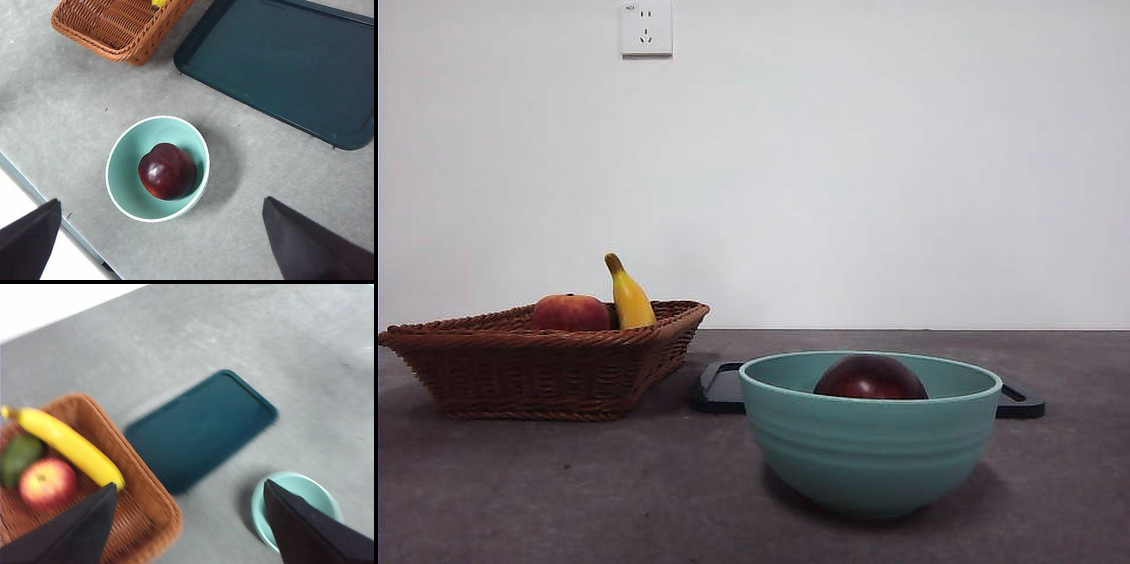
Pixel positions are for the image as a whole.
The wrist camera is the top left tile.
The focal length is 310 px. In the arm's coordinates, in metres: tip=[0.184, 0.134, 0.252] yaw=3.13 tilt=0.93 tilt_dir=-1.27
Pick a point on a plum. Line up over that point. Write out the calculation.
Plum: pixel (167, 171)
Spot straight below the gripper: (245, 264)
Error right in the image: about -0.061 m
Error up in the image: about 0.084 m
Image right, in the arm's axes = (cos(yaw), sin(yaw)) = (cos(3.13), sin(3.13)) = (-1.000, 0.012)
Image up, in the arm's axes = (-sin(yaw), cos(yaw)) = (-0.012, -1.000)
Move = error right * image right + error up * image up = -0.061 * (-1.000, 0.012) + 0.084 * (-0.012, -1.000) = (0.060, -0.085) m
New position = tip + move = (0.184, 0.134) + (0.060, -0.085) = (0.244, 0.049) m
Length of the move = sqrt(0.060^2 + (-0.085)^2) = 0.104 m
Already lined up (within 0.02 m)? 0.104 >= 0.02, so no
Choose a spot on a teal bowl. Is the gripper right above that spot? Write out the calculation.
Teal bowl: pixel (120, 184)
Spot straight below the gripper: (245, 264)
Error right in the image: about -0.131 m
Error up in the image: about 0.087 m
Image right, in the arm's axes = (cos(yaw), sin(yaw)) = (cos(3.13), sin(3.13)) = (-1.000, 0.012)
Image up, in the arm's axes = (-sin(yaw), cos(yaw)) = (-0.012, -1.000)
Move = error right * image right + error up * image up = -0.131 * (-1.000, 0.012) + 0.087 * (-0.012, -1.000) = (0.130, -0.089) m
New position = tip + move = (0.184, 0.134) + (0.130, -0.089) = (0.314, 0.045) m
Length of the move = sqrt(0.130^2 + (-0.089)^2) = 0.158 m
Lined up (within 0.02 m)? 0.158 >= 0.02, so no
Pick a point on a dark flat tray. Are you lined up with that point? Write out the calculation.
Dark flat tray: pixel (286, 53)
Spot straight below the gripper: (245, 264)
Error right in the image: about 0.081 m
Error up in the image: about 0.242 m
Image right, in the arm's axes = (cos(yaw), sin(yaw)) = (cos(3.13), sin(3.13)) = (-1.000, 0.012)
Image up, in the arm's axes = (-sin(yaw), cos(yaw)) = (-0.012, -1.000)
Move = error right * image right + error up * image up = 0.081 * (-1.000, 0.012) + 0.242 * (-0.012, -1.000) = (-0.084, -0.241) m
New position = tip + move = (0.184, 0.134) + (-0.084, -0.241) = (0.100, -0.107) m
Length of the move = sqrt((-0.084)^2 + (-0.241)^2) = 0.255 m
Lined up (within 0.02 m)? 0.255 >= 0.02, so no
